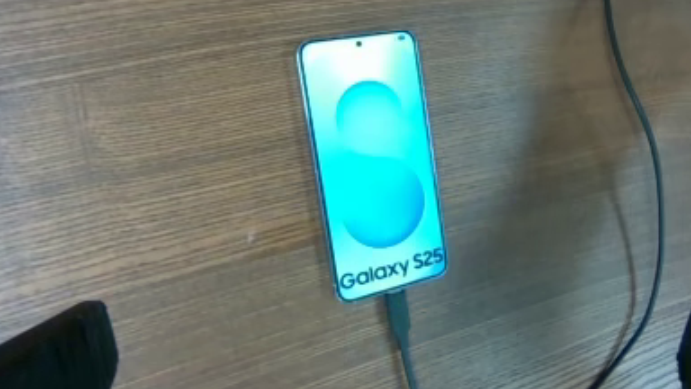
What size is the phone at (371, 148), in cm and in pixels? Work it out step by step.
Physical span: about 14.3 cm
Edge pixels: (355, 37), (392, 288)
Apparent span = sqrt((392 - 355)^2 + (288 - 37)^2) = 254 px
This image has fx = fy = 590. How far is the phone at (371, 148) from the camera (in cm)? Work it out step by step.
Distance from the camera = focal length * physical span / apparent span = 590 * 14.3 / 254 = 33.2 cm
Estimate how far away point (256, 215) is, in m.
0.311
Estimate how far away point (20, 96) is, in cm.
26.7
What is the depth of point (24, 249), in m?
0.267
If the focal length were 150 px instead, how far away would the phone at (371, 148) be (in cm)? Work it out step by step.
Distance from the camera = focal length * physical span / apparent span = 150 * 14.3 / 254 = 8.4 cm
